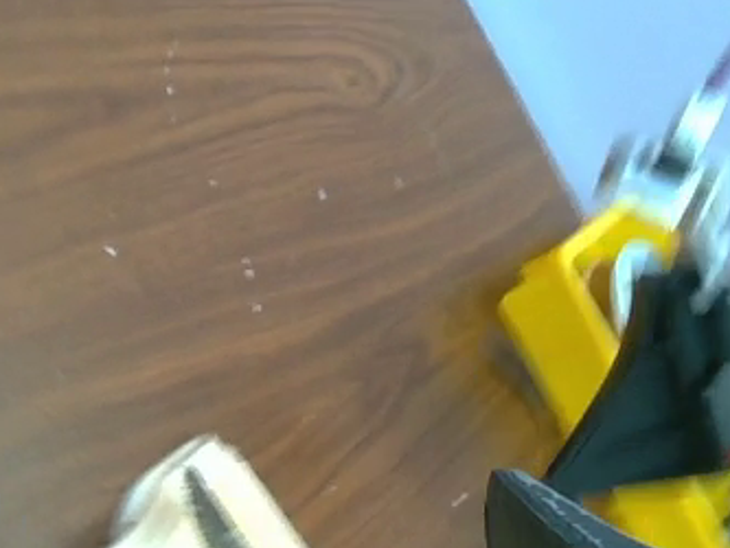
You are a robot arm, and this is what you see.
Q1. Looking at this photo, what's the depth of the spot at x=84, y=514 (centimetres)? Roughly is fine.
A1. 31 cm

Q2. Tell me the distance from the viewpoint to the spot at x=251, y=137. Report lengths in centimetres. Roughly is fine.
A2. 49 cm

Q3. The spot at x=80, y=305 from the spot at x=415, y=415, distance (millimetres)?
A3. 214 mm

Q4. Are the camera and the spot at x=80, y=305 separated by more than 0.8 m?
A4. Nope

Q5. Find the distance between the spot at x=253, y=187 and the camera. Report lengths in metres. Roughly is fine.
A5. 0.47 m

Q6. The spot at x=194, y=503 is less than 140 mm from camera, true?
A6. Nope

